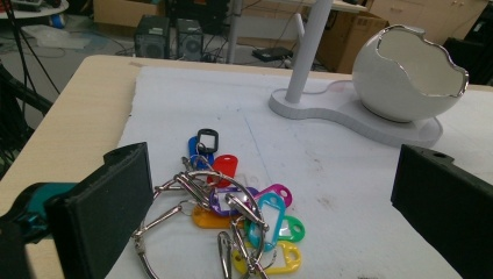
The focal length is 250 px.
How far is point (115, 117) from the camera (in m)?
0.300
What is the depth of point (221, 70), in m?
0.454
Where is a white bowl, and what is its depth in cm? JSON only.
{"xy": [409, 81], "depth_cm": 28.9}
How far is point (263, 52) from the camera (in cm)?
235.7
